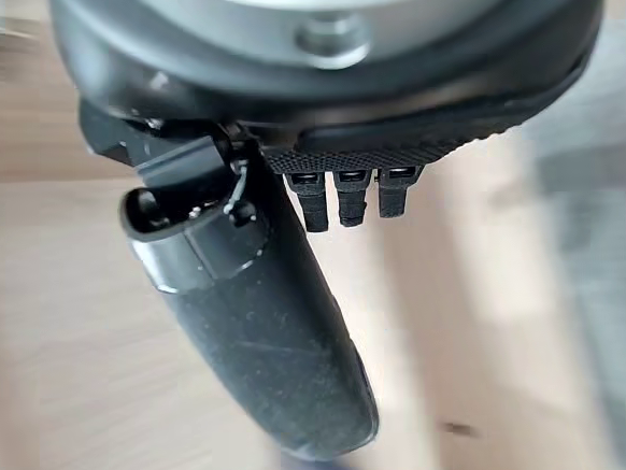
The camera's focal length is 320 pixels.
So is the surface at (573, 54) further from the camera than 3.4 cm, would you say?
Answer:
yes
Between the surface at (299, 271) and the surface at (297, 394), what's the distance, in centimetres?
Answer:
I get 3.7 cm.
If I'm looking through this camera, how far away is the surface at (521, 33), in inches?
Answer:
It's about 1.9 in away.
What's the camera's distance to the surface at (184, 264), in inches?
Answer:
It's 2.5 in away.
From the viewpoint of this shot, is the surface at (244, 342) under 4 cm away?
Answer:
no
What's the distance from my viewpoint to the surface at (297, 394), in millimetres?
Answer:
It's roughly 86 mm from the lens.
